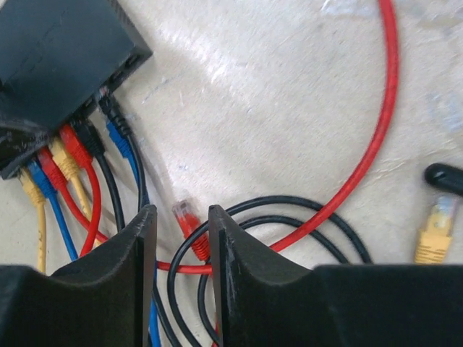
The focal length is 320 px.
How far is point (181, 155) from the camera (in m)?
0.220
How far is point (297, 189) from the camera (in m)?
0.194
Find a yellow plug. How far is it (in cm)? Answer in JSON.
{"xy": [434, 235], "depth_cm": 16.4}
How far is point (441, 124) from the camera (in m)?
0.163
